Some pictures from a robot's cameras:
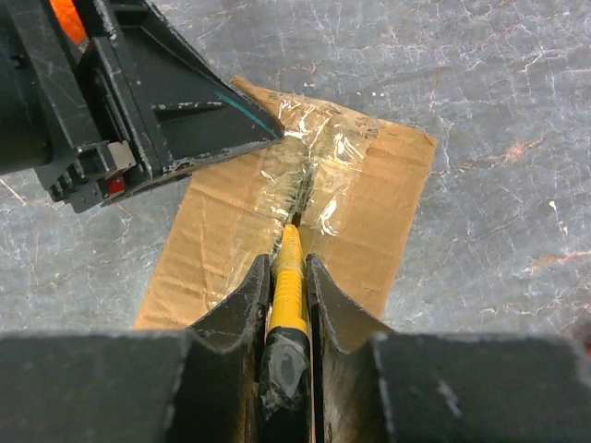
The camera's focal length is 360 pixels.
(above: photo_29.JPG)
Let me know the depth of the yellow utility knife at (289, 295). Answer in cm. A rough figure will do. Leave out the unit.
11
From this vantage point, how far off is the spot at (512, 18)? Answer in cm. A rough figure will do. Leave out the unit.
32
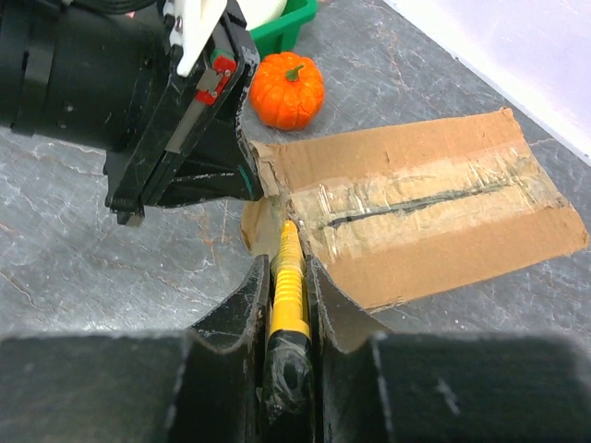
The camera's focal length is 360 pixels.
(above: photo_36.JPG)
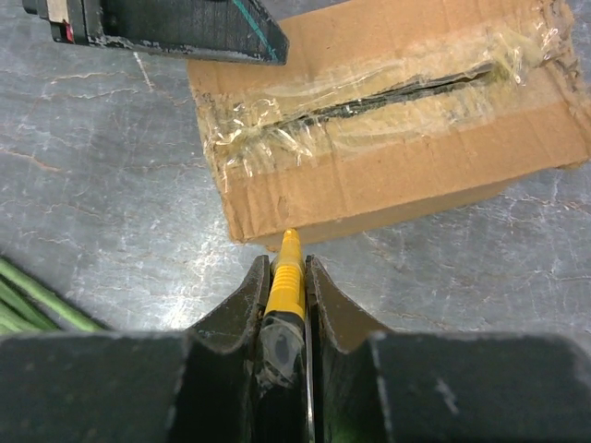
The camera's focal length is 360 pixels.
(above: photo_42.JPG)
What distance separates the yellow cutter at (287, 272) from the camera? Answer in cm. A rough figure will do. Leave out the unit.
12
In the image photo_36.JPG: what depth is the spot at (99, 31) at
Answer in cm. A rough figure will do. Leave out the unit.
13
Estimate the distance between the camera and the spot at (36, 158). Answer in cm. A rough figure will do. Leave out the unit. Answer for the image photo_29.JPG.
14
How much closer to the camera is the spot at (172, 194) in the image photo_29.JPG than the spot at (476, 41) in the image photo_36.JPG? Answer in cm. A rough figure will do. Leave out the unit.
16
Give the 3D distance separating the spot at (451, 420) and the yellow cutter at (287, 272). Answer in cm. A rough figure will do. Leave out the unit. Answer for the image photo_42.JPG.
9
